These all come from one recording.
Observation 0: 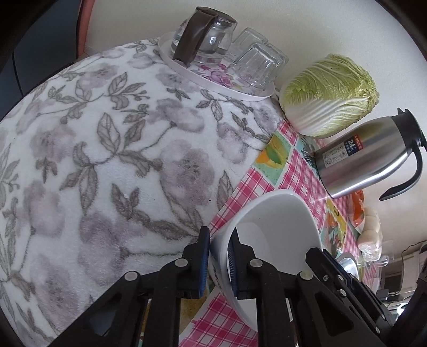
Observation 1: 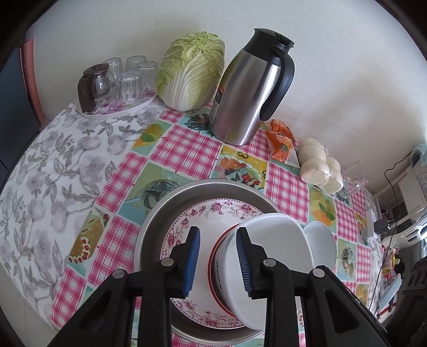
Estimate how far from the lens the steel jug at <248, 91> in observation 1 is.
27.1 cm
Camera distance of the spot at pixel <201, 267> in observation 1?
20.4 cm
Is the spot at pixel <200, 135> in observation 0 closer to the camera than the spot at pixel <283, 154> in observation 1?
yes
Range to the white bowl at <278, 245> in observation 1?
16.5 cm
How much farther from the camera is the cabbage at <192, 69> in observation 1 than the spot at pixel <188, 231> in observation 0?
12.0 cm
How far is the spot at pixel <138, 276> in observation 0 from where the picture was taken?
6.6 cm
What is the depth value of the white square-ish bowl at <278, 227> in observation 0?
15.9 cm
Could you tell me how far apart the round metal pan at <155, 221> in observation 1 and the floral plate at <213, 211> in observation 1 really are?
8.6 cm
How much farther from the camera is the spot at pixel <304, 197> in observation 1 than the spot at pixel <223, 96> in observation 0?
12.5 cm
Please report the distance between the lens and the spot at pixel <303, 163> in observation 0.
27.6 cm
